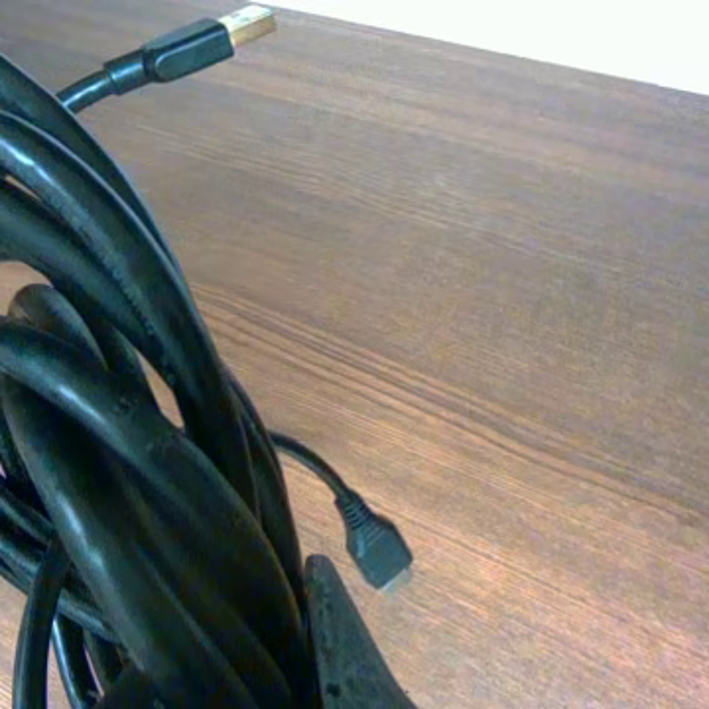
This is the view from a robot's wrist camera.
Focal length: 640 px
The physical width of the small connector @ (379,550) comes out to 3 centimetres.
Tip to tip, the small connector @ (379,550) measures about 6 centimetres.
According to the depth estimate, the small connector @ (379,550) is 38 centimetres from the camera.
